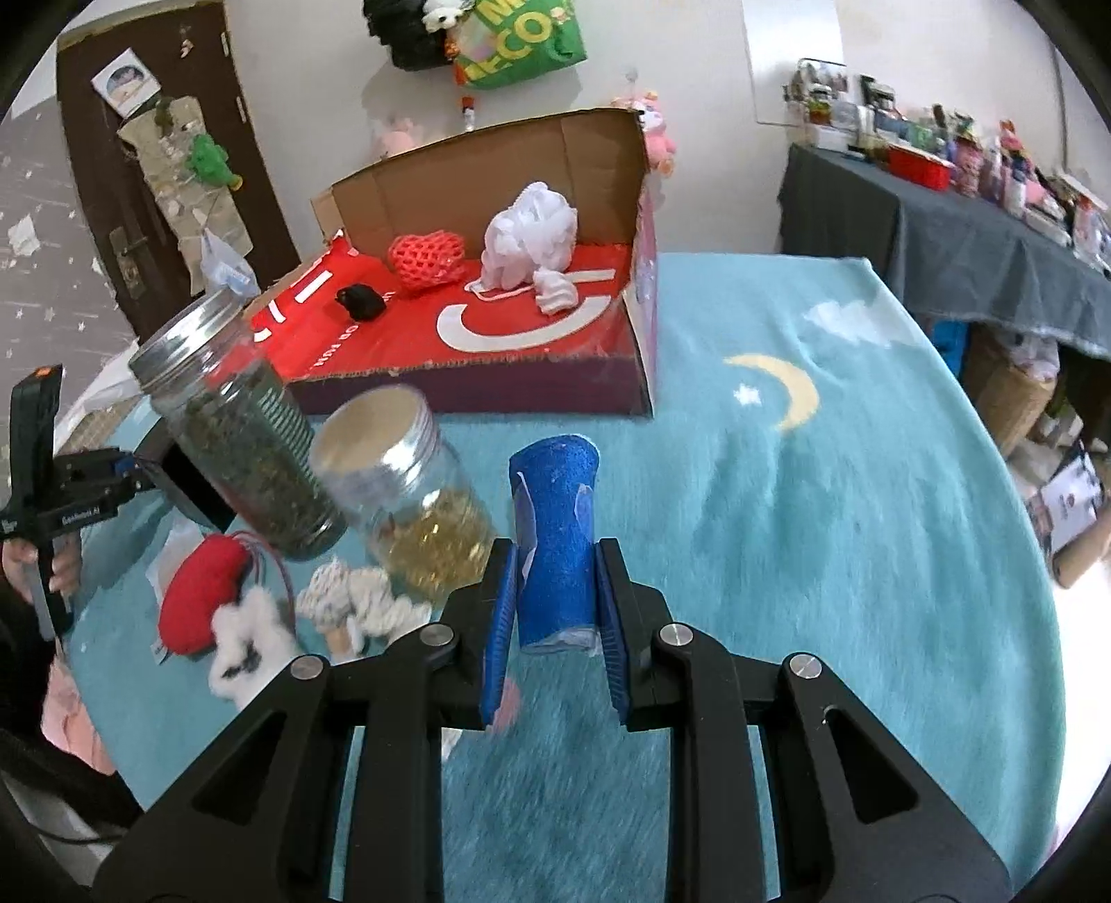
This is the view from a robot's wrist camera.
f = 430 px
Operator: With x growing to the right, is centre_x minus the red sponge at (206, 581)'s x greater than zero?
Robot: yes
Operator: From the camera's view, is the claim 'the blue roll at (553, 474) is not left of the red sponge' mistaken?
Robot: no
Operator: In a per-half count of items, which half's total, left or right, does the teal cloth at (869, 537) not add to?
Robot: left
